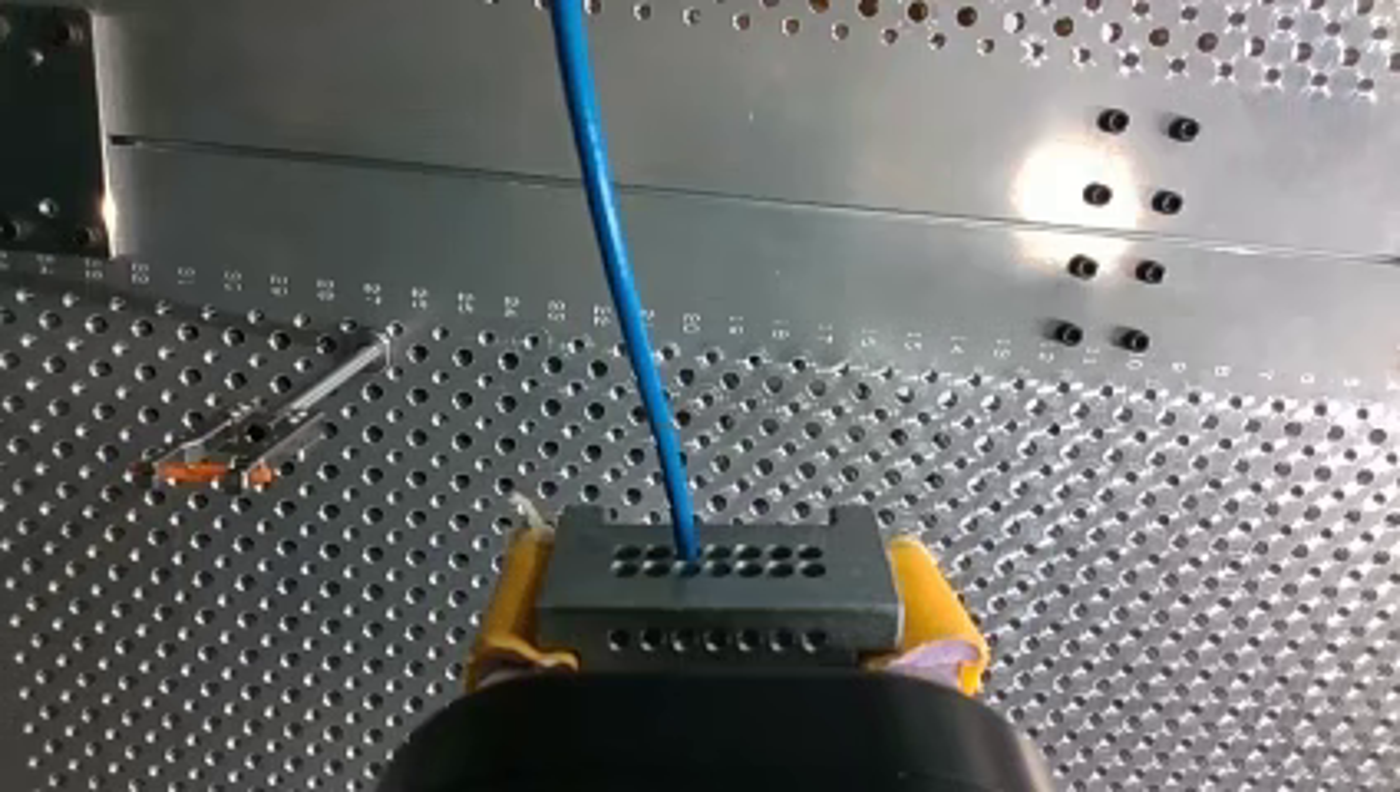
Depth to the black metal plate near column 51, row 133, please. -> 410 mm
